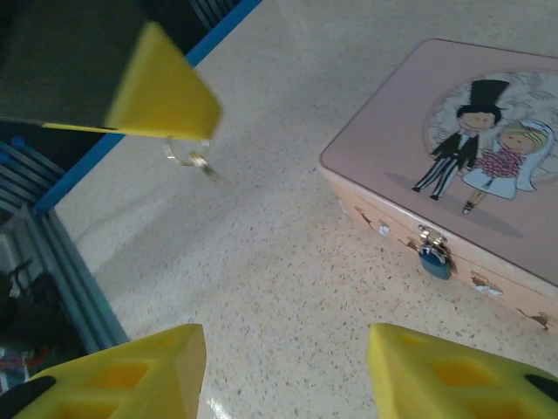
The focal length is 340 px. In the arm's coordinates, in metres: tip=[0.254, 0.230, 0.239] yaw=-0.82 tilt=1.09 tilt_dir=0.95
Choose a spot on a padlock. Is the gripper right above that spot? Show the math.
Padlock: pixel (434, 260)
Spot straight below the gripper: (390, 405)
Gap right in the image ≈ 0.057 m
Gap up in the image ≈ 0.097 m
Image right, in the arm's axes = (cos(yaw), sin(yaw)) = (cos(-0.82), sin(-0.82)) = (0.682, -0.731)
Image up, in the arm's axes = (-sin(yaw), cos(yaw)) = (0.731, 0.682)
Move = gap right * image right + gap up * image up = 0.057 * (0.682, -0.731) + 0.097 * (0.731, 0.682) = (0.110, 0.024) m
New position = tip + move = (0.254, 0.230) + (0.110, 0.024) = (0.364, 0.254) m
Length of the move = sqrt(0.110^2 + 0.024^2) = 0.113 m
Lined up (within 0.02 m)? 0.113 >= 0.02, so no
